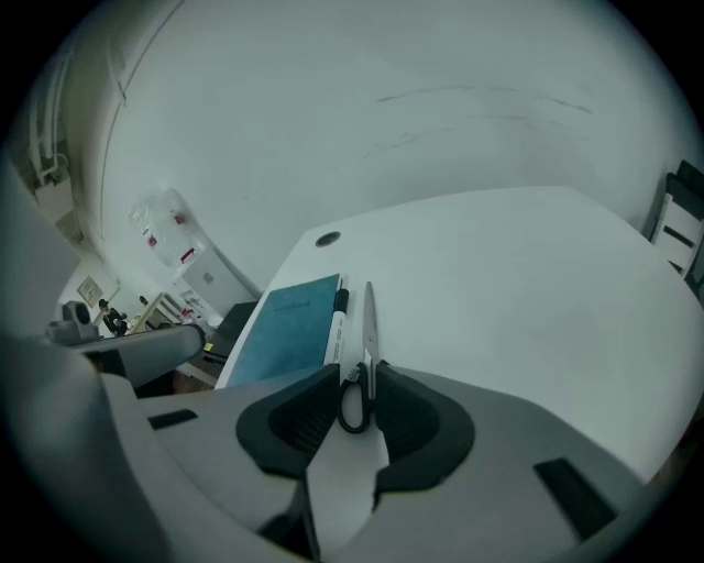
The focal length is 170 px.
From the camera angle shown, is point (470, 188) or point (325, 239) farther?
point (470, 188)

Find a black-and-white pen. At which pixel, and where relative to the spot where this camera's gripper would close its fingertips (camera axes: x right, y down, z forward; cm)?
(336, 324), offset (-1.2, -0.2, 8.5)

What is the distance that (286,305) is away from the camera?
0.252m

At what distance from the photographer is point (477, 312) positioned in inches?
6.01

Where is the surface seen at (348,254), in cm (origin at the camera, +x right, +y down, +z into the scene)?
(-0.8, -5.3, 32.4)

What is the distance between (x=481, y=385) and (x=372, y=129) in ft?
2.259

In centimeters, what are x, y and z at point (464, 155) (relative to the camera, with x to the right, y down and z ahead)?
(39.8, -44.5, 43.8)

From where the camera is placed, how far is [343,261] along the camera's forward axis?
1.023ft

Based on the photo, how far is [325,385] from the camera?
8.5 centimetres

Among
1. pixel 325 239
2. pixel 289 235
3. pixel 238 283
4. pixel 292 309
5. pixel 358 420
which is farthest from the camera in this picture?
pixel 238 283

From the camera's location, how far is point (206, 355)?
0.661 meters

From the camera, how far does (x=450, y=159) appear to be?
0.462 meters

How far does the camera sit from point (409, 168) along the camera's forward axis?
0.513 meters

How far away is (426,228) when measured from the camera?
0.989ft

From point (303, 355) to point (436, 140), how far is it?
70.5 cm

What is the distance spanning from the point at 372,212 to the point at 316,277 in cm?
26.5

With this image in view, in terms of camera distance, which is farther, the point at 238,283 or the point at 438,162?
the point at 238,283

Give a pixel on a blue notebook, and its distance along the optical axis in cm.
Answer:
(288, 331), 20.9 cm

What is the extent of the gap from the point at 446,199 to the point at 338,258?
1.054 feet
